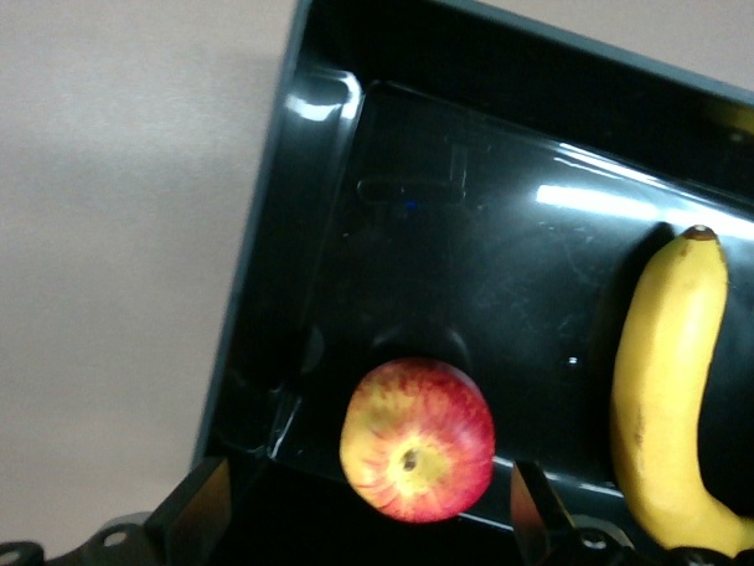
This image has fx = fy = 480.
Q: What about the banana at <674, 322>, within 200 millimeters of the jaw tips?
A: Yes
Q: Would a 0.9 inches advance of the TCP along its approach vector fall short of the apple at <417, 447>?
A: Yes
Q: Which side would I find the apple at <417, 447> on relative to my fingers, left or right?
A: That's right.
